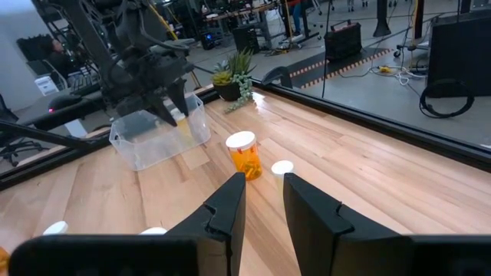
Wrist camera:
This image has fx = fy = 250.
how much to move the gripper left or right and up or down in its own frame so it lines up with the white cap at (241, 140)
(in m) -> The in-plane displacement from the gripper axis to the white cap at (241, 140) amounts to 0.016 meters to the left and 0.078 meters down.
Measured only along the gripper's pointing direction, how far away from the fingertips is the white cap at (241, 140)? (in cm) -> About 25.7 centimeters.
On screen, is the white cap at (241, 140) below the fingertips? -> No.
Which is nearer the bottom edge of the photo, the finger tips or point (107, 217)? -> Point (107, 217) is closer to the bottom edge than the finger tips.
